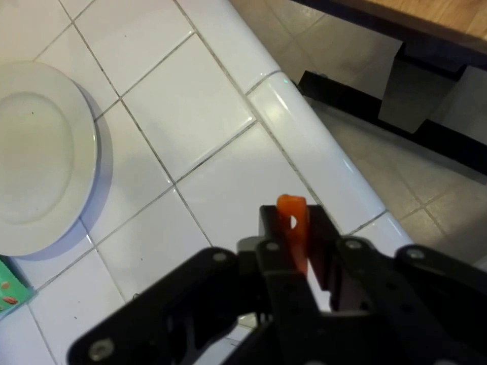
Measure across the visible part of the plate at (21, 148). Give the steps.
Physical span ≈ 20.8 cm
Edges: (21, 63), (21, 255)
Span in pixels = 255 − 63 = 192 px
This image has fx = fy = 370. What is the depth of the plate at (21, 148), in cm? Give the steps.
Depth = focal length × physical span ÷ span in pixels = 370 × 20.8 ÷ 192 = 40.1 cm
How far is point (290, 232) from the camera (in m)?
0.157
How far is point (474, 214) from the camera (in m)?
1.142
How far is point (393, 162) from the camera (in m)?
1.231
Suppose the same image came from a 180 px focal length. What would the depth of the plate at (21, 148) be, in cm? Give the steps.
Depth = focal length × physical span ÷ span in pixels = 180 × 20.8 ÷ 192 = 19.5 cm
